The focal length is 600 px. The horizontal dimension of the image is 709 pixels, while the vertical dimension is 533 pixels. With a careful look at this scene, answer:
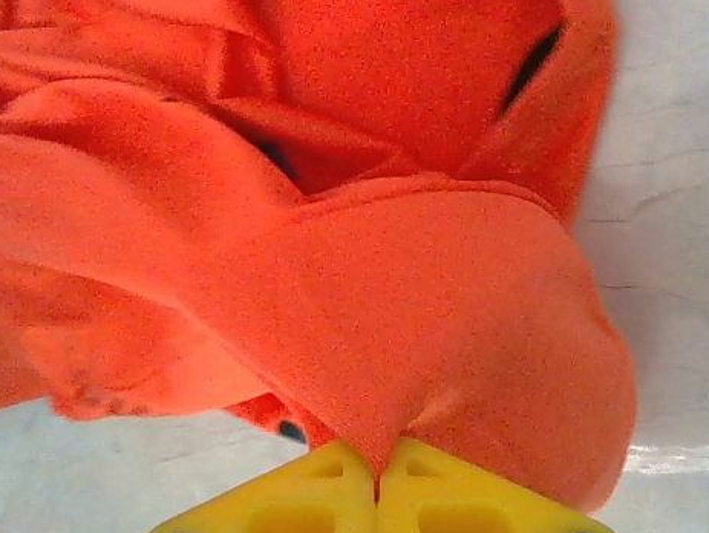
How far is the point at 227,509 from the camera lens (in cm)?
7.1

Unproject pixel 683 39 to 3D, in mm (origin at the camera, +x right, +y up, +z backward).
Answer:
(90, 62, -159)

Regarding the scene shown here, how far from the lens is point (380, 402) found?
0.095m

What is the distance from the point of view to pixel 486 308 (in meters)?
0.117

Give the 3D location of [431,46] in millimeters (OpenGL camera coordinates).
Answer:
(25, 71, -192)

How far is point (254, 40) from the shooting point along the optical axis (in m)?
0.214

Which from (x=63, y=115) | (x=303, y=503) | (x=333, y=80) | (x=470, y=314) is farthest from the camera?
(x=63, y=115)

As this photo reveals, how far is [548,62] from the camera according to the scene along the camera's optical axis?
6.63 inches

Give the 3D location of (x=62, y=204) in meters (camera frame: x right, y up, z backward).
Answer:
(-0.120, 0.026, -0.247)

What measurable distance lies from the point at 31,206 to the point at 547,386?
0.230m

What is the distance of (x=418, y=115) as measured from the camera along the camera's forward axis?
0.200 metres

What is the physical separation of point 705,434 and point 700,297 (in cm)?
4.2

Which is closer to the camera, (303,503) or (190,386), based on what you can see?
(303,503)

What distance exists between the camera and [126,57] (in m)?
0.240

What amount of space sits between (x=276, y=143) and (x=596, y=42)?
0.113 meters

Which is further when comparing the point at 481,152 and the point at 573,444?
the point at 481,152

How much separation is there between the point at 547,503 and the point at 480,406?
1.54 inches

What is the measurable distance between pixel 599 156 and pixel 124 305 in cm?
20.8

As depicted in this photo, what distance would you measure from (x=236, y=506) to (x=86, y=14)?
0.782 feet

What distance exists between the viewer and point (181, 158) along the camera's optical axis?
222 mm

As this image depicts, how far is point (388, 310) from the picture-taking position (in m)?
0.113

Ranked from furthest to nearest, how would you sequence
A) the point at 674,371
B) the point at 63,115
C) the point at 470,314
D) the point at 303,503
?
the point at 63,115 > the point at 674,371 > the point at 470,314 > the point at 303,503

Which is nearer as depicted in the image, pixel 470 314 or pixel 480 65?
pixel 470 314
